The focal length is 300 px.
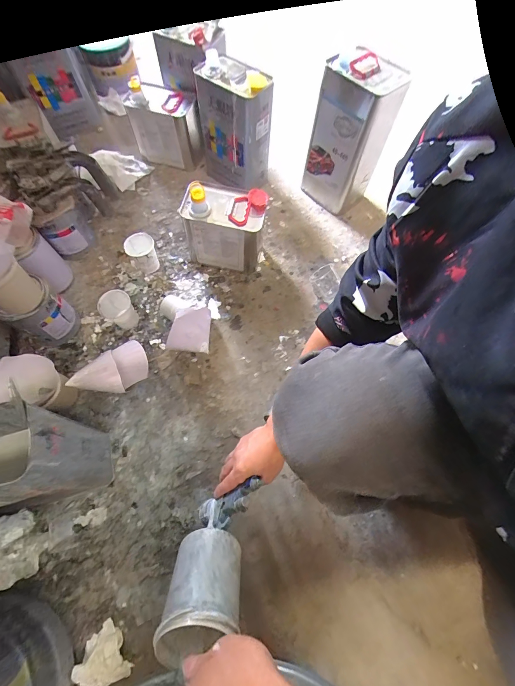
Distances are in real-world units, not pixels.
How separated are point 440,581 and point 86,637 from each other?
590 millimetres

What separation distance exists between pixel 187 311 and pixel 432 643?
72.6 centimetres

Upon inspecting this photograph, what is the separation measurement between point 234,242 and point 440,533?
0.688 metres

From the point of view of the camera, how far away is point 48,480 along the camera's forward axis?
16.30 inches

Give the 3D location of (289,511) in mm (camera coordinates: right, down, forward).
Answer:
(60, 319, 574)

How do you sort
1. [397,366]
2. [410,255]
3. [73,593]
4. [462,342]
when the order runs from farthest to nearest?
[73,593], [397,366], [410,255], [462,342]

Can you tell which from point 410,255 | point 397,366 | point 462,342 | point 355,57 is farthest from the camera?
point 355,57

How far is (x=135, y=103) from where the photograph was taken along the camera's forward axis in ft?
2.453

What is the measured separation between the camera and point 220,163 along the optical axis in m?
0.842

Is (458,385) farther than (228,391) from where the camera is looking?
No

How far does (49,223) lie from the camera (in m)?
0.671

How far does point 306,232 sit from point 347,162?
188mm

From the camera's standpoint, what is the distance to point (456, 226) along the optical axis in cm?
21.1

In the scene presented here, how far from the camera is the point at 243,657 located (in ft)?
0.778

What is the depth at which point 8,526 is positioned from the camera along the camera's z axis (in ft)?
1.342

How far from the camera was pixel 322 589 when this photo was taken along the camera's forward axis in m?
0.525

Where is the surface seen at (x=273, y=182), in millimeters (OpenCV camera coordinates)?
(48, -481, 912)

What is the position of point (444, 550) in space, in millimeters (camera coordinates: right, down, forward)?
(322, 358, 524)

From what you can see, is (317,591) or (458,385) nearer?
(458,385)

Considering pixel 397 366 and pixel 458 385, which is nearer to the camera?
pixel 458 385

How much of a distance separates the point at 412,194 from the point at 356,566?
59.5cm

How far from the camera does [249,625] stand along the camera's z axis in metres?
0.499

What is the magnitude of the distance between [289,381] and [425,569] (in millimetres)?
496
